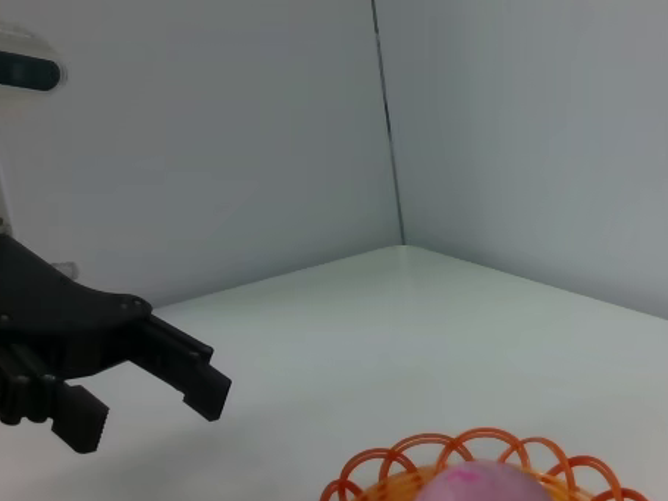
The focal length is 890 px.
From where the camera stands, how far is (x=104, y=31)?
803 millimetres

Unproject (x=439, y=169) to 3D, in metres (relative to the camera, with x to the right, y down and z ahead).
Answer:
(0.104, -0.079, 0.868)

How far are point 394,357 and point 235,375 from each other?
116 millimetres

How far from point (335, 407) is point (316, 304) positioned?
0.224 metres

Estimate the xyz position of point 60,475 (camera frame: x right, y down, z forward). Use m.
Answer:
(-0.161, 0.132, 0.538)

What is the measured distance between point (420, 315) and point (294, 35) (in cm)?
32.5

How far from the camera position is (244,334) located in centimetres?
74.0

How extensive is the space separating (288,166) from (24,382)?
0.575 m

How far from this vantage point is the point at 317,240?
0.927 m

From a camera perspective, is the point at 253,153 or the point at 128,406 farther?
the point at 253,153

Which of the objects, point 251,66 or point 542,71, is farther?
point 251,66

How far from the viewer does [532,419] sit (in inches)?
20.16

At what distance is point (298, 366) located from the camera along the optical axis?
0.650 meters

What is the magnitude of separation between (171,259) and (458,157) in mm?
294

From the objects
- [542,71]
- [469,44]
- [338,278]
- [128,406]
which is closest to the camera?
[128,406]

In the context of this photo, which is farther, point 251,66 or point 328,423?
point 251,66

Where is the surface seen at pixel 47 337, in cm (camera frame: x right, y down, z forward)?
(-11.5, 3.5, 36.6)

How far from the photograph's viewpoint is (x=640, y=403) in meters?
0.512

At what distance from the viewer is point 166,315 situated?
831 mm

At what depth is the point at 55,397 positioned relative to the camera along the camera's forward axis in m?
0.347

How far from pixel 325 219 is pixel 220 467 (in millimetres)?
443

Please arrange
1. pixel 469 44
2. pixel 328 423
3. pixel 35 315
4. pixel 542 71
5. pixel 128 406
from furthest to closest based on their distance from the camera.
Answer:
pixel 469 44
pixel 542 71
pixel 128 406
pixel 328 423
pixel 35 315

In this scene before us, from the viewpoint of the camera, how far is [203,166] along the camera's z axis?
2.831ft
